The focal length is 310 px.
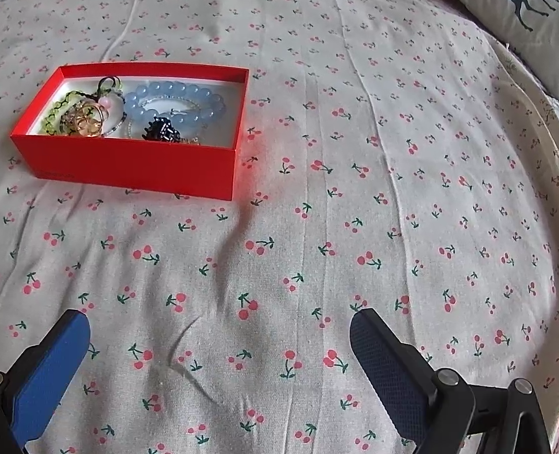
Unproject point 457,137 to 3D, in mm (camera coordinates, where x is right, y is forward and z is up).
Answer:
(204, 299, 97)

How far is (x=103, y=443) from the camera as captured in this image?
0.405 feet

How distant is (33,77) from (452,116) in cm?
50.7

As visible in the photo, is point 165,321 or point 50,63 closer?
point 165,321

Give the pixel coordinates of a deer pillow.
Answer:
[525, 7]

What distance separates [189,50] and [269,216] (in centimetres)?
21.5

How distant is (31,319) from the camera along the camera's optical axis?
15.5 cm

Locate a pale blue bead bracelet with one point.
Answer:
(175,98)

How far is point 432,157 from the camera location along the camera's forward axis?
0.278 meters

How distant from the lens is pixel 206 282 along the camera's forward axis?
0.195 meters

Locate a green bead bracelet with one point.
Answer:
[56, 111]

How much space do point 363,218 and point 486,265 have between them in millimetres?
128

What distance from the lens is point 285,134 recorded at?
10.45 inches

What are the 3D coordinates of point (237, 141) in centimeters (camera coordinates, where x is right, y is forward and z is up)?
(-2.5, 18.8, 5.4)

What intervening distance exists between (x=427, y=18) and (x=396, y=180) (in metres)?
0.356

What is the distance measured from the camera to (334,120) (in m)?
0.283

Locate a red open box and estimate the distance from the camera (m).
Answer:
[135,164], 0.194 m

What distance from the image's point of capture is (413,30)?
0.377m

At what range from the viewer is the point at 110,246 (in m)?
0.196

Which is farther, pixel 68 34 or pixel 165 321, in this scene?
pixel 68 34
